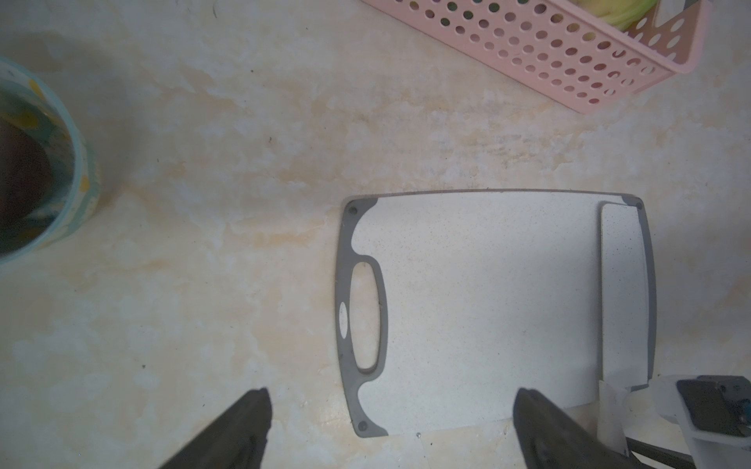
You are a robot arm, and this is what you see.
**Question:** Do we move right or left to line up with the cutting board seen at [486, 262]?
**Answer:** Right

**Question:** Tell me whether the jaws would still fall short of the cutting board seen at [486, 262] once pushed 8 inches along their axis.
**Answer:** No

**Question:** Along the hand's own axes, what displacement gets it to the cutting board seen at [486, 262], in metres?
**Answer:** Right: 0.102 metres, then down: 0.044 metres, then forward: 0.154 metres

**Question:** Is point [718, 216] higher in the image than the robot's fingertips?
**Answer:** Yes

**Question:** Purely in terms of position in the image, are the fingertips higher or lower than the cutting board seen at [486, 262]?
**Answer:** Lower

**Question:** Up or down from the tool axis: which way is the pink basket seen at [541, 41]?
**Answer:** Up

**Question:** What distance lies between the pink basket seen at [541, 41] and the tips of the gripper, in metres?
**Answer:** 0.265 metres

